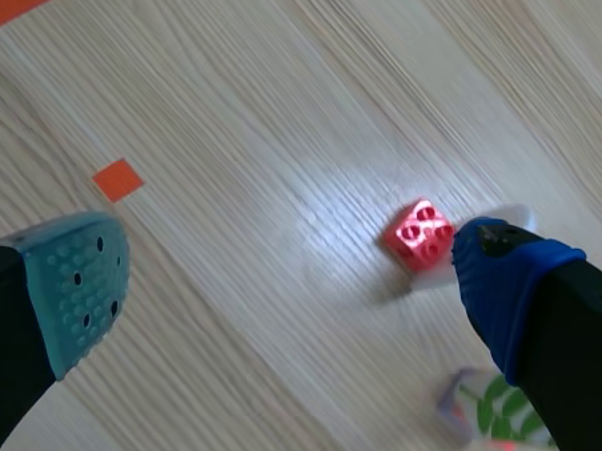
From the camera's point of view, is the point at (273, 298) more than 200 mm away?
Yes
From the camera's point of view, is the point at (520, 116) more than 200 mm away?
Yes
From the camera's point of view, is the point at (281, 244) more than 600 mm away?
No
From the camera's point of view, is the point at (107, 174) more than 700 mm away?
No
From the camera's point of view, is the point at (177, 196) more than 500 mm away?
No
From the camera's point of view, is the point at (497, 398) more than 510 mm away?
No
